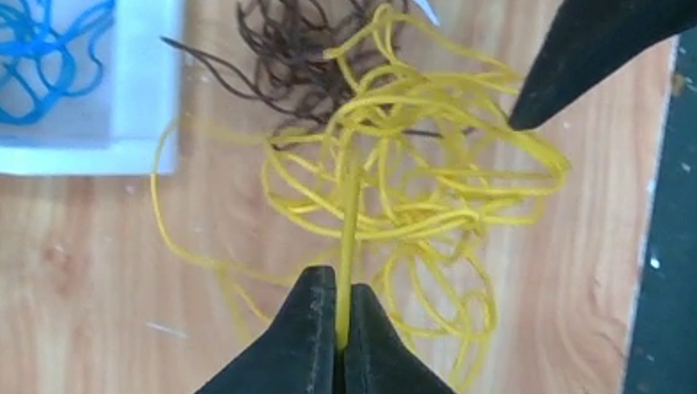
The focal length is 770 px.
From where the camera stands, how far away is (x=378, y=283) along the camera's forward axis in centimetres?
34.3

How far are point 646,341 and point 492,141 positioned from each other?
109mm

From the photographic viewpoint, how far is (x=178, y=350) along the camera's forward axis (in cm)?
37.4

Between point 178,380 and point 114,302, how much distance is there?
5.0 centimetres

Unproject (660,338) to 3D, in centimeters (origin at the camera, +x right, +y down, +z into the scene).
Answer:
(13.4, 6.1, 32.9)

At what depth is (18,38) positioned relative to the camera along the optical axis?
36.9cm

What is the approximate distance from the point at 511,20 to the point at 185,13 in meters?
0.148

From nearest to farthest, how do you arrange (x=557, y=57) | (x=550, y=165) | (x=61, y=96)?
(x=557, y=57)
(x=550, y=165)
(x=61, y=96)

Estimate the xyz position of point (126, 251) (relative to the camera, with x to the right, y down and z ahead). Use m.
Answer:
(-0.109, 0.027, 0.375)

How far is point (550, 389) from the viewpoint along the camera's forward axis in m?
0.334

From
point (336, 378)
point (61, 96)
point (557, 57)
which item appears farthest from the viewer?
point (61, 96)

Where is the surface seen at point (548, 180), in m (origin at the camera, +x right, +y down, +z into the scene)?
(0.085, -0.007, 0.325)

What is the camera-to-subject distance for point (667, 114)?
322mm

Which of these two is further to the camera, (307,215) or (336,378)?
(307,215)

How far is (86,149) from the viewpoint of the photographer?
310 millimetres

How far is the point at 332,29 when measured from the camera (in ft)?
1.111

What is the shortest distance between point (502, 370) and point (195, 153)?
0.172 m

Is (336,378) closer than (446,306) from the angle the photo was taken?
Yes

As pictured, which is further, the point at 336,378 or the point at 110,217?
the point at 110,217

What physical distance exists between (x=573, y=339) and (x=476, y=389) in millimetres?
48

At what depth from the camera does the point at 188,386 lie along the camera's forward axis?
375 millimetres

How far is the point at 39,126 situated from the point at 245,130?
0.342 feet

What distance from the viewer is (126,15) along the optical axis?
31.4 centimetres
